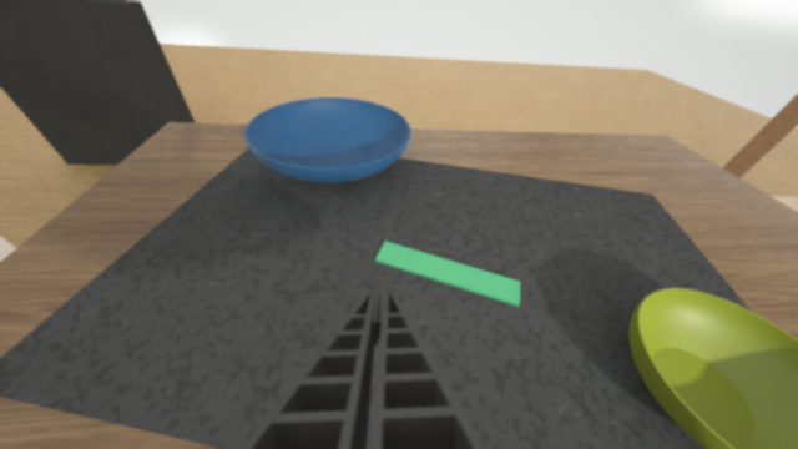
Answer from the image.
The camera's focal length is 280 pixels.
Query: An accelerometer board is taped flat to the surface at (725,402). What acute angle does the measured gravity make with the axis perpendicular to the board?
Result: Approx. 0 degrees.
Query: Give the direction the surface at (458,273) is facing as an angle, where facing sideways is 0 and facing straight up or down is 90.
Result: Approx. 90 degrees.
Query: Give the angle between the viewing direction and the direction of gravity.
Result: Approx. 47 degrees.
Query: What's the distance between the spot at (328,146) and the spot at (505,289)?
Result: Approx. 30.6 cm.
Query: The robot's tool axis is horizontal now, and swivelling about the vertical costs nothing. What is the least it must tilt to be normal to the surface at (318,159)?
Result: Approx. 90 degrees.
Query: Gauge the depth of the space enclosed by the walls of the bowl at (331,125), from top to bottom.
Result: Approx. 4.7 cm.
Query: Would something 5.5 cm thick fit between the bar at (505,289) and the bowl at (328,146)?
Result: Yes.
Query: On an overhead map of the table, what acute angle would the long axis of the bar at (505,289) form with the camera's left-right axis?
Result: Approx. 19 degrees.
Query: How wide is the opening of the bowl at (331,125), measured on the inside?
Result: Approx. 19.4 cm.
